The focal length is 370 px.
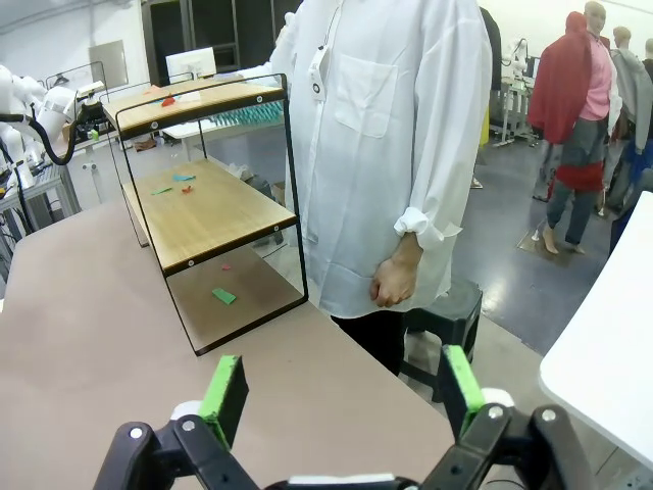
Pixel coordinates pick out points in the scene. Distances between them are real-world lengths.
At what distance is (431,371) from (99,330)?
3.938 ft

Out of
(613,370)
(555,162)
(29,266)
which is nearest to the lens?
(613,370)

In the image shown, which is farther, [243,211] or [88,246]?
[88,246]

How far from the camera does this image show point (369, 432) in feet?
1.344

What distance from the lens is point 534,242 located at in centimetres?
226.7

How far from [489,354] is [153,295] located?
1414mm

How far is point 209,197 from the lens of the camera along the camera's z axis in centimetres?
60.2

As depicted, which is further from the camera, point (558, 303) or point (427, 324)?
point (558, 303)

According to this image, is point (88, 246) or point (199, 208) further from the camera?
point (88, 246)

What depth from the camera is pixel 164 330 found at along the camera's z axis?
569 mm

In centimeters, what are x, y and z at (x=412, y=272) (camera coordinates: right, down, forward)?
(15.7, 3.0, 66.1)

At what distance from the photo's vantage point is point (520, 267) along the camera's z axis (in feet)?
6.723

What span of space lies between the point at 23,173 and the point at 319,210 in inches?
84.43

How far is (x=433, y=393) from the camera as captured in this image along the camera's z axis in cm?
132.5

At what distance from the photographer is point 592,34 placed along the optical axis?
4.568ft

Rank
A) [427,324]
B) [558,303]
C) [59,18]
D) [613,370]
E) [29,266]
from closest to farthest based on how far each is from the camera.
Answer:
[613,370] → [29,266] → [427,324] → [558,303] → [59,18]

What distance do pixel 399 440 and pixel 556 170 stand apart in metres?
2.186

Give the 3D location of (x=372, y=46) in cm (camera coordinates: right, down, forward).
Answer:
(7.6, -34.6, 53.8)

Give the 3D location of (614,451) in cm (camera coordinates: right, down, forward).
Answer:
(108.5, 73.9, 92.5)

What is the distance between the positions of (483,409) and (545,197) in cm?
323.4

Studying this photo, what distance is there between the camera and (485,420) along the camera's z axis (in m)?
0.088

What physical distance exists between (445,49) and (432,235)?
30.6 centimetres

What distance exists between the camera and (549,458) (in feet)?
0.240
